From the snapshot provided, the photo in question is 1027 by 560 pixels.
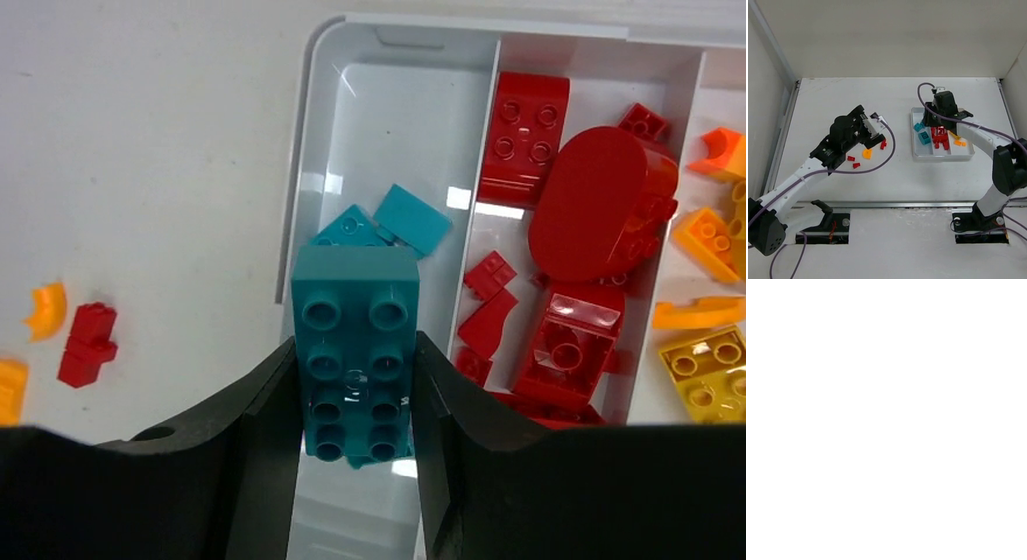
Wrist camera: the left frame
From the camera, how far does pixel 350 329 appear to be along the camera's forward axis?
0.392ft

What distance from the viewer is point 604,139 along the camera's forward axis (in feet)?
0.594

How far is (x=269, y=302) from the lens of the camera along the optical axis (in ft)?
0.870

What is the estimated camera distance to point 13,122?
290 millimetres

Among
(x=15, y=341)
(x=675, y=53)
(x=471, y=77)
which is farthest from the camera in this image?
(x=15, y=341)

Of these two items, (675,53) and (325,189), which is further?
(325,189)

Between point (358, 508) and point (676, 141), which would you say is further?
point (358, 508)

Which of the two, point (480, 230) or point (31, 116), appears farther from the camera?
point (31, 116)

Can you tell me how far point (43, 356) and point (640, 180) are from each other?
35.6cm

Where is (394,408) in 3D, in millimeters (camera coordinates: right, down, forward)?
(6, 36, 133)

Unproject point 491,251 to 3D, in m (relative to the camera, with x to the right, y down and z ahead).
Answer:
(0.058, -0.016, 0.231)

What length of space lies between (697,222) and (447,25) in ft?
0.460

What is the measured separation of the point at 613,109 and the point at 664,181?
56 mm

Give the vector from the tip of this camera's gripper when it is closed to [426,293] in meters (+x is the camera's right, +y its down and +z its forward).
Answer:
(0.031, -0.014, 0.091)

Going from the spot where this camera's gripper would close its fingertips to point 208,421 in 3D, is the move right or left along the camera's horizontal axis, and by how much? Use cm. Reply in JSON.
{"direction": "left", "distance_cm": 2.4}

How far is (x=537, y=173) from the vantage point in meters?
0.207

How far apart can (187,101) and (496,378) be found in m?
0.231

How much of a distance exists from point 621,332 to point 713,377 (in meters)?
0.039

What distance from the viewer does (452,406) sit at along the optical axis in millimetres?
86

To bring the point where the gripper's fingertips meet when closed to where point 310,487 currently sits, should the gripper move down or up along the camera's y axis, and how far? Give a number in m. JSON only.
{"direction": "down", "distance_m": 0.097}

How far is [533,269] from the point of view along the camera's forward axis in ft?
0.748

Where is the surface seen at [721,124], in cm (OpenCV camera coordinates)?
(15.8, -7.3, 20.8)

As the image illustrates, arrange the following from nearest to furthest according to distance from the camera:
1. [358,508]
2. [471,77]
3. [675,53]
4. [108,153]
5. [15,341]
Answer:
1. [675,53]
2. [471,77]
3. [358,508]
4. [108,153]
5. [15,341]

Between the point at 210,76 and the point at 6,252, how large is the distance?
183mm

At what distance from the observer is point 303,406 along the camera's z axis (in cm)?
12.8

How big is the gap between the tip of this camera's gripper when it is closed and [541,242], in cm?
10.1

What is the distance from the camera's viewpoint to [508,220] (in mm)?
229
